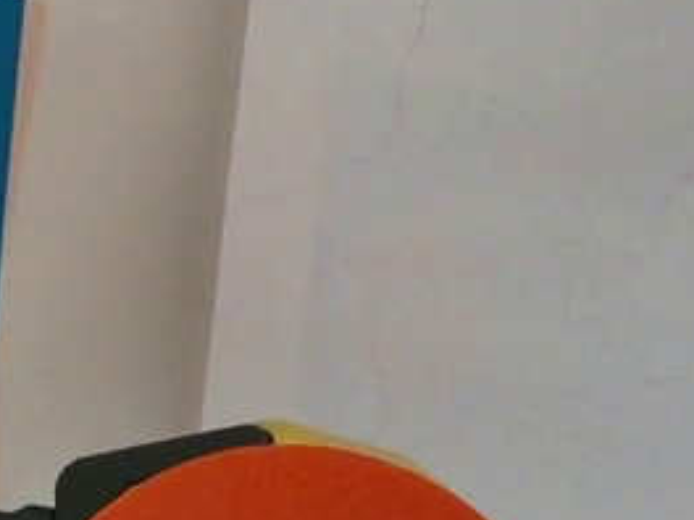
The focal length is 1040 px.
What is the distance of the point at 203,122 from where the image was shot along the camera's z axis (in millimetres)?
756

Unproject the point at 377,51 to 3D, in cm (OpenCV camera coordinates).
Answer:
(1.5, -11.2, 56.0)

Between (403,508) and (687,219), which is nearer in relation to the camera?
(403,508)

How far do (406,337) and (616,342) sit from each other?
0.441 feet

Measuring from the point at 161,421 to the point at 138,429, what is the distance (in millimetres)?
19

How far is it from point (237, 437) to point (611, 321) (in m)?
0.28

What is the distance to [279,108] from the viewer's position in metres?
0.64

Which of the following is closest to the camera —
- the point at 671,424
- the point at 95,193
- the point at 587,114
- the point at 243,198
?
the point at 671,424

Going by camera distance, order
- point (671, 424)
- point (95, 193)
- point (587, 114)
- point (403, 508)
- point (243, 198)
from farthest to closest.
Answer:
point (95, 193) > point (243, 198) > point (587, 114) > point (671, 424) > point (403, 508)

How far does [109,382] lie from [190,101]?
0.21 meters

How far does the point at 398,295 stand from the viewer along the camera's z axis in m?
0.53

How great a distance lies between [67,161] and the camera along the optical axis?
2.306 feet

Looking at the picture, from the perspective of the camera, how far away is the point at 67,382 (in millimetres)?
715

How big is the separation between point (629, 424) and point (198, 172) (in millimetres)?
436

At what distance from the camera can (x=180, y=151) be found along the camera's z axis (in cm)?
74.7

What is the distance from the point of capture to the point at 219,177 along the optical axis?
0.77 metres

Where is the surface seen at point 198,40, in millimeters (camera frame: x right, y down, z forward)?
(-108, -158, 748)

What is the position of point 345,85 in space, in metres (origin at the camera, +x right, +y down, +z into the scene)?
(-0.001, -0.097, 0.582)

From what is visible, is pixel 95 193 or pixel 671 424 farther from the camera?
pixel 95 193

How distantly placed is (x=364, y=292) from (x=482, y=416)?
11.1 centimetres

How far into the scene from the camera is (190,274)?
2.493ft

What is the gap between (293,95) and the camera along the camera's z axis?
2.071 feet

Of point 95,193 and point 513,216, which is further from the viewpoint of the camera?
point 95,193
